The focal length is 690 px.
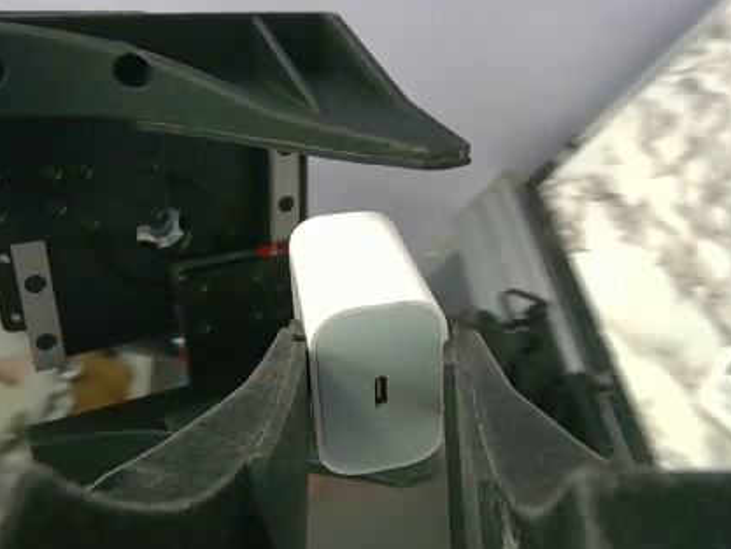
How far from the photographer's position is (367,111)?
6.73 inches

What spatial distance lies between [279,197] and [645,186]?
1.517 feet

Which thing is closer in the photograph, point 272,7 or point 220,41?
point 220,41

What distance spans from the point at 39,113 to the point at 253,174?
0.240 feet

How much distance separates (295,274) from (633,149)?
1.827 ft

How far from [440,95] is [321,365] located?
0.611 metres

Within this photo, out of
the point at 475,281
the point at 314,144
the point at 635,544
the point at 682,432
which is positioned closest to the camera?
the point at 635,544

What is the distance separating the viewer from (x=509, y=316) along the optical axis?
0.686 metres

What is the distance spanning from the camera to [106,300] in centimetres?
22.4

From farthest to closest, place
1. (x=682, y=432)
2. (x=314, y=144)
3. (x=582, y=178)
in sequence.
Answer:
1. (x=582, y=178)
2. (x=682, y=432)
3. (x=314, y=144)

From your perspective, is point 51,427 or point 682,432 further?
point 682,432

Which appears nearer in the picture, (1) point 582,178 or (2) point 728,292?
(2) point 728,292

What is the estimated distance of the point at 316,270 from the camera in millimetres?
142

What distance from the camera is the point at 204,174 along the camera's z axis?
0.223m

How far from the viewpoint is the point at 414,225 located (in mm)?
831

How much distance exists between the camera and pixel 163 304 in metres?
0.235

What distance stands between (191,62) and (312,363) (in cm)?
10.5

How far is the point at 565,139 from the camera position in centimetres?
75.0

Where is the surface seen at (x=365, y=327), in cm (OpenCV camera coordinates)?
(0.0, 1.0, 12.8)

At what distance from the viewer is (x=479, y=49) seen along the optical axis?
0.667 metres

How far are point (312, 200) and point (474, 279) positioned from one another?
0.672ft

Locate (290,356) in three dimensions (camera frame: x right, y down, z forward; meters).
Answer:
(-0.013, 0.015, 0.125)

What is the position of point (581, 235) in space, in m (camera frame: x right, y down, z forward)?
(0.207, -0.037, 0.644)
